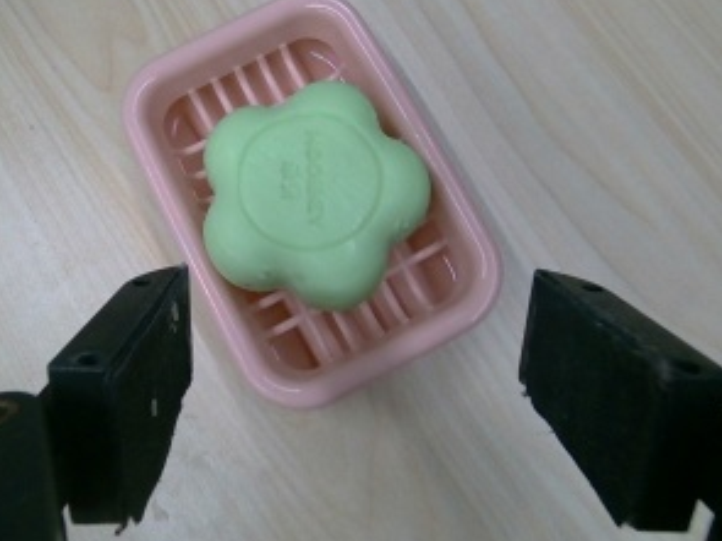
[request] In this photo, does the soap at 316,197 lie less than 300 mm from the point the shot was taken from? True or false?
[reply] true
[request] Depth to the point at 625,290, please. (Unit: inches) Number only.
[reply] 7.8
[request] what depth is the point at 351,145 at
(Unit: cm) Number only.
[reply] 14.4
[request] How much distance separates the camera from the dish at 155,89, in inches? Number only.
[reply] 6.5
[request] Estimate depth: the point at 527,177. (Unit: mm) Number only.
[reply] 202
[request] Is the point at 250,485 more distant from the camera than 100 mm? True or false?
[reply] true
